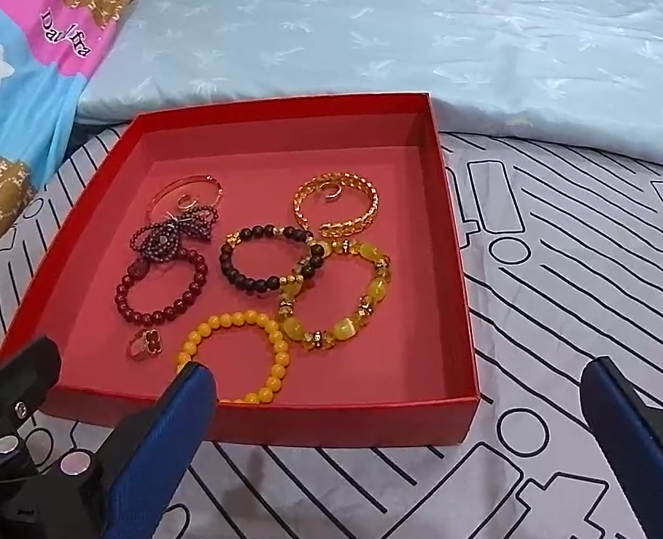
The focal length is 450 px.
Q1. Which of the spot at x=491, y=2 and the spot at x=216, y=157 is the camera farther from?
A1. the spot at x=491, y=2

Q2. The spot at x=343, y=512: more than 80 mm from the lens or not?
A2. yep

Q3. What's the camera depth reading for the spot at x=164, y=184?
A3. about 348 mm

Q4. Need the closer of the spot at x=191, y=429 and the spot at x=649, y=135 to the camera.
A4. the spot at x=191, y=429

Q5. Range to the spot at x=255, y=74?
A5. about 383 mm

